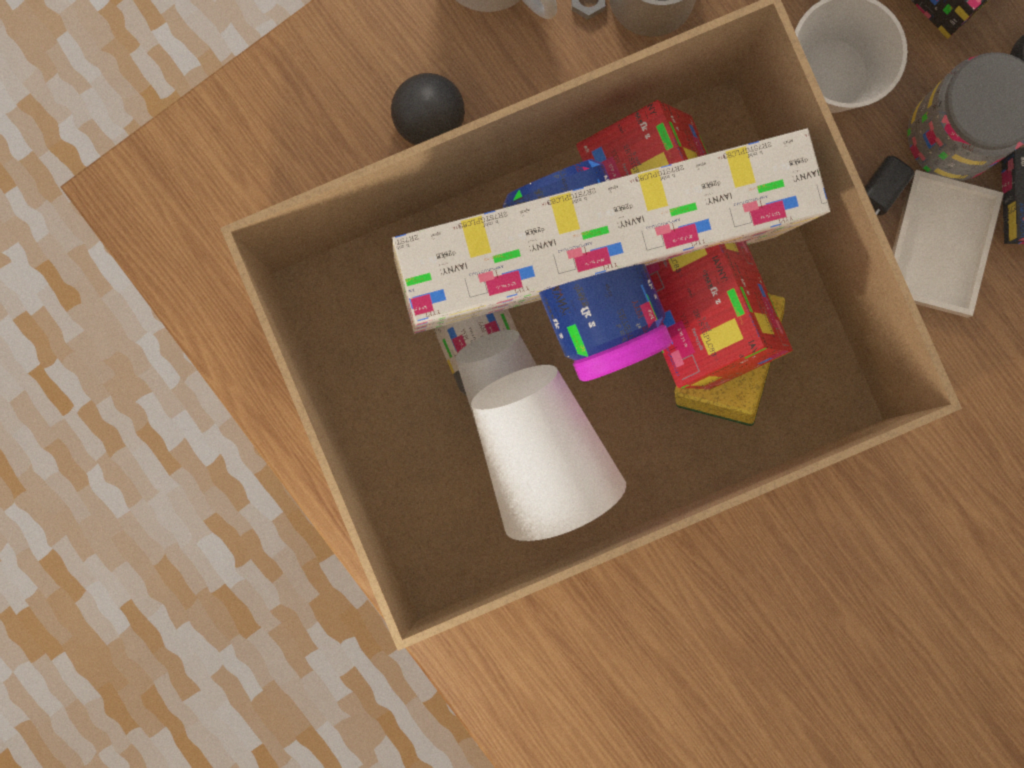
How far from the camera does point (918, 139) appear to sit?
1397mm

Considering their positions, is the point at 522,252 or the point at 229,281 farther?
the point at 229,281

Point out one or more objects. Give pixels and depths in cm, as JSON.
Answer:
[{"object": "ball", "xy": [426, 107], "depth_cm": 137.7}, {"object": "cup", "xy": [543, 455], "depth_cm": 122.3}]

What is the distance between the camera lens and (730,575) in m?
1.41

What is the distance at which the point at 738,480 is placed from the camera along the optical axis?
4.635ft

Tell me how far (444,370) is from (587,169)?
0.27 m

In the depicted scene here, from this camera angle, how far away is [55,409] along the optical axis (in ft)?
6.62

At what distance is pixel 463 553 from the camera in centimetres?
140.8

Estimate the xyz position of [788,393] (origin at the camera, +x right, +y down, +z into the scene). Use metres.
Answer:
(0.213, 0.007, 1.417)

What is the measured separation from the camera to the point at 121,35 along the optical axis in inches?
80.56

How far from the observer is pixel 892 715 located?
1.40 meters

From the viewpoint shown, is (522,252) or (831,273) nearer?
(522,252)

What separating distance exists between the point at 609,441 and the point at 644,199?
278mm

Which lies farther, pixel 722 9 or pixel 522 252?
pixel 722 9

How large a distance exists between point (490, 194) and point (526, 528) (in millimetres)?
309

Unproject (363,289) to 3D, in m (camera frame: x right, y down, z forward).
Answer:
(-0.115, -0.073, 1.422)

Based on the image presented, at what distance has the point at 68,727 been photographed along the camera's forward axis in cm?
199.6

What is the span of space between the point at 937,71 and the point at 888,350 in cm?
26.5
